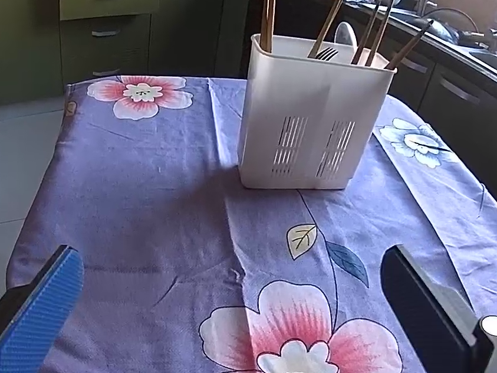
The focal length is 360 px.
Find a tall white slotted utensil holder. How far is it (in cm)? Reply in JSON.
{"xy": [310, 113], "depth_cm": 34.6}
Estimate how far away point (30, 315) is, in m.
0.075
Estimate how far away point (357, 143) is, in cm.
37.5
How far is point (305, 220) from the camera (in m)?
0.368
